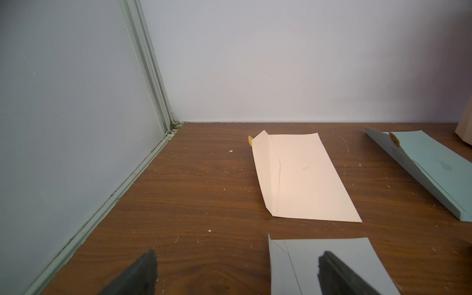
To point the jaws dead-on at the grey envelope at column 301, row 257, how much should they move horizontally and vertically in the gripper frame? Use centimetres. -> Right 7.3 cm; down 8.5 cm
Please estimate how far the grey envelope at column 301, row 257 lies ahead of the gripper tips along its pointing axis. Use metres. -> 0.056 m
